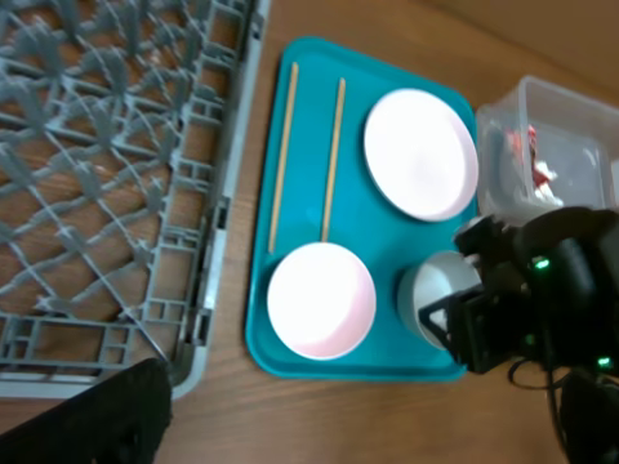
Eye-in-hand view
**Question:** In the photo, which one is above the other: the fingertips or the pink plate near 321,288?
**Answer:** The pink plate near 321,288 appears above the fingertips in the photo.

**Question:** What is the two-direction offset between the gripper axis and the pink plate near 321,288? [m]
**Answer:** Move the gripper 0.050 m left and 0.185 m down.

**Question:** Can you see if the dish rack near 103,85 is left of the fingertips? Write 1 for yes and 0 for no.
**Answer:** 1

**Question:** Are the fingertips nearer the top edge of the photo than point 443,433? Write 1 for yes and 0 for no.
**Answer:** 1.

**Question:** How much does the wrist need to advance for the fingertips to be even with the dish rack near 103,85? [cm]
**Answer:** Approximately 36.0 cm.

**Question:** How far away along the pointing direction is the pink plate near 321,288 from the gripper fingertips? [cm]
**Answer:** Around 31.8 cm forward.

